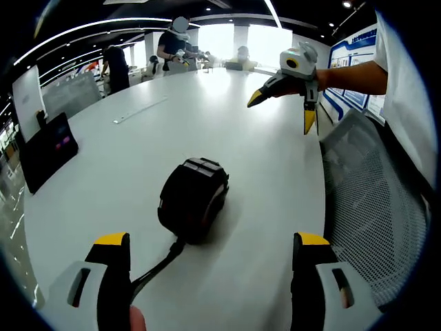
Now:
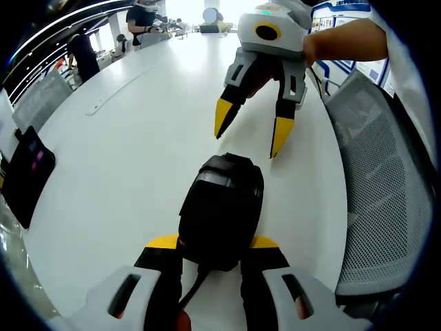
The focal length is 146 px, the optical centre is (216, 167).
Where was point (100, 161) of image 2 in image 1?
[120, 158]
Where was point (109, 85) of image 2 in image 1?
[137, 102]
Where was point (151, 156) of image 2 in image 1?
[161, 164]
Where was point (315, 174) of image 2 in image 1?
[294, 197]
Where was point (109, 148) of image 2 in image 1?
[130, 151]
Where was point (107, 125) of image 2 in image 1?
[131, 134]
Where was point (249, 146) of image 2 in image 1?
[238, 168]
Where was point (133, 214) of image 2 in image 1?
[136, 200]
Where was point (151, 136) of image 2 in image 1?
[165, 149]
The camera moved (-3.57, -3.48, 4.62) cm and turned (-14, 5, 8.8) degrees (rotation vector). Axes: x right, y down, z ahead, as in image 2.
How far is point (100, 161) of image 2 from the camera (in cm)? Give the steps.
Same point in image 1: (120, 158)
Lens distortion: too large to triangulate
Depth by eye ≈ 19.3 cm
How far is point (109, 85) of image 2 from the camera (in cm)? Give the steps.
Same point in image 1: (137, 102)
Lens distortion: too large to triangulate
Depth by eye ≈ 37.3 cm
